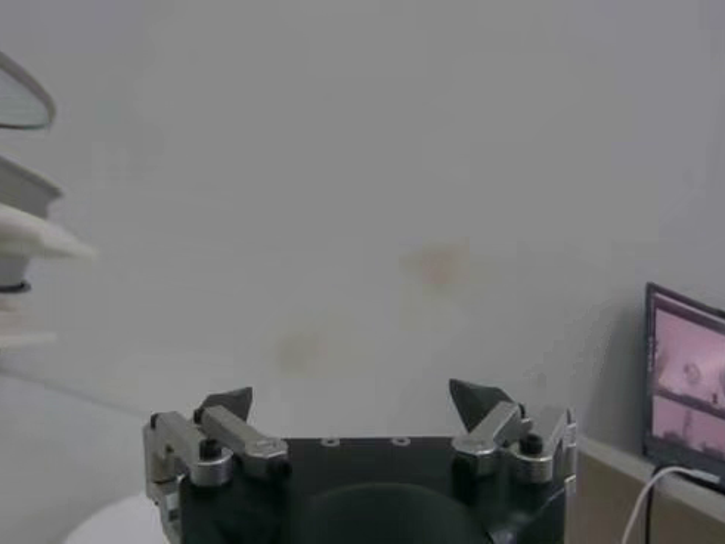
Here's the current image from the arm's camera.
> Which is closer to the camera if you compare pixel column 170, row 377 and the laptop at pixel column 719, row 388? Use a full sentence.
Comparing pixel column 170, row 377 and the laptop at pixel column 719, row 388, the smaller distance from the camera belongs to pixel column 170, row 377.
